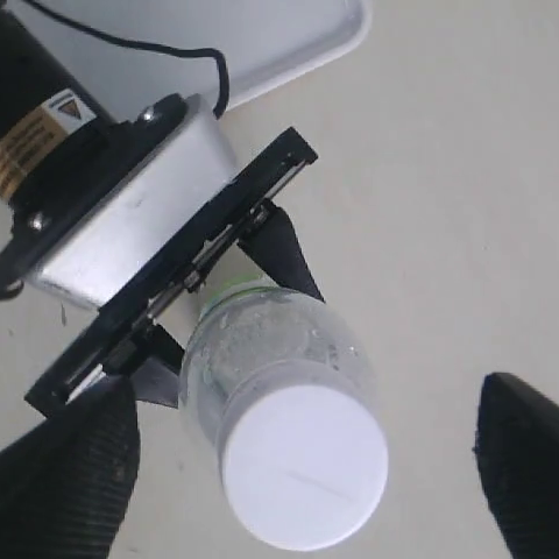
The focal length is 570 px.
Should the jaws be shifted right to match up with the tray at pixel (273, 41)?
no
depth from camera for the cap at pixel (303, 451)
No need to be exact. Don't use digits.
thirteen centimetres
Tell me how much farther the gripper must advance to line up with the tray at pixel (273, 41). No need to be exact. Don't use digits.
thirty-two centimetres
Is the cap at pixel (303, 451) on the gripper's line, within 3 centimetres?
yes
